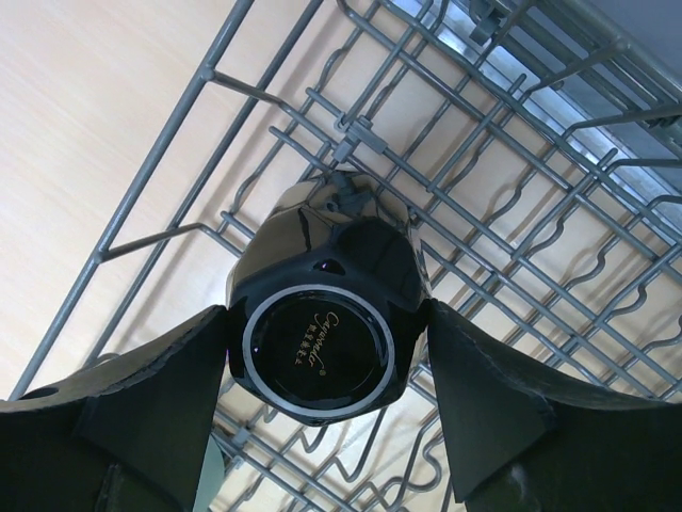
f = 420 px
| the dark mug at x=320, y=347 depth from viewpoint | 5.1 inches |
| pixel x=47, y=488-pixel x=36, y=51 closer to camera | Pixel x=47, y=488 |
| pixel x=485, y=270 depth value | 9.4 inches |
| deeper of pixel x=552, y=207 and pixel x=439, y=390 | Pixel x=552, y=207 |
